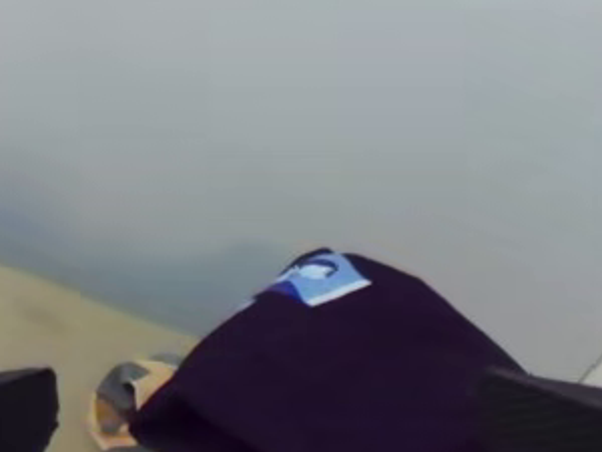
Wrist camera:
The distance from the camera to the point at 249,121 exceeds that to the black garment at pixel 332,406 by 23.6 centimetres.
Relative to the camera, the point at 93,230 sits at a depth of 52.6 centimetres.
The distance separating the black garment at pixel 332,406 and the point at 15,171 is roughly 33.2 centimetres.
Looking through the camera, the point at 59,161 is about 49.3 centimetres away.
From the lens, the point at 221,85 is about 49.3 centimetres away.
